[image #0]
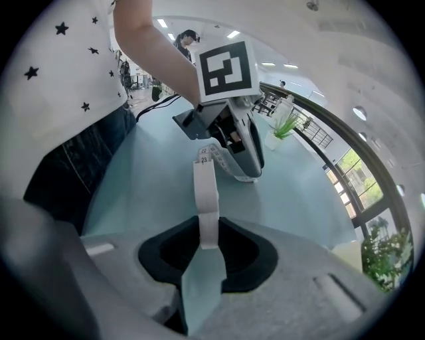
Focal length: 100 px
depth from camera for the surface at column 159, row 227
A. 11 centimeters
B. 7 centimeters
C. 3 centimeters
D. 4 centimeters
A.
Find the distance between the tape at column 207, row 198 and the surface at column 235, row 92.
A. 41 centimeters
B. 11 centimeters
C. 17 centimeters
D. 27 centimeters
B.
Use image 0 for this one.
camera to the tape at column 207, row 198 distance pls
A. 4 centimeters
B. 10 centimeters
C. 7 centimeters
B.
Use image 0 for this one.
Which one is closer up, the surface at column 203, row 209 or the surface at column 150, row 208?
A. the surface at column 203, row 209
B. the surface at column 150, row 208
A.
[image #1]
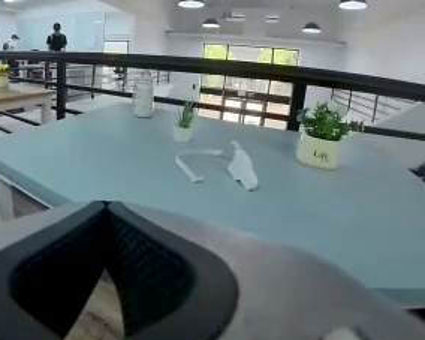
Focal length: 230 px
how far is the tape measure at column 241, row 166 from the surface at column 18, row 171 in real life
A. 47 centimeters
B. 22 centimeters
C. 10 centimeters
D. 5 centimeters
A.
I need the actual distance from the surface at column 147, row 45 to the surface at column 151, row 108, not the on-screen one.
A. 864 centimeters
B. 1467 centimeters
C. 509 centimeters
C.
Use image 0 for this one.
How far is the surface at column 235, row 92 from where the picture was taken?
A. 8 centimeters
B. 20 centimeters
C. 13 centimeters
A.
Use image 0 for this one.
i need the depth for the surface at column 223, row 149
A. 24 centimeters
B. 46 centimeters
A.
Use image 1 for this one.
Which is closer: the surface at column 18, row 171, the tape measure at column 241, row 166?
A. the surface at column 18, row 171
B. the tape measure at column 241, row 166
A.
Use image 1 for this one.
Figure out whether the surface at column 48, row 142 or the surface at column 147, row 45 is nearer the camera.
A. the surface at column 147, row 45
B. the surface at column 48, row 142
B.
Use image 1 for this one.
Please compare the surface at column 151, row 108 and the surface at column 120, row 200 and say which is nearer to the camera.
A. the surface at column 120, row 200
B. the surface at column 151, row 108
A.
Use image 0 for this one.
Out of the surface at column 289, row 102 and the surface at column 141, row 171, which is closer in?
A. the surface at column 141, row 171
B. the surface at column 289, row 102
A.
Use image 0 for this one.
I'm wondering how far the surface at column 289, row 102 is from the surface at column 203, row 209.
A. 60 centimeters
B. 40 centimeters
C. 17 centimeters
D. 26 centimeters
A.
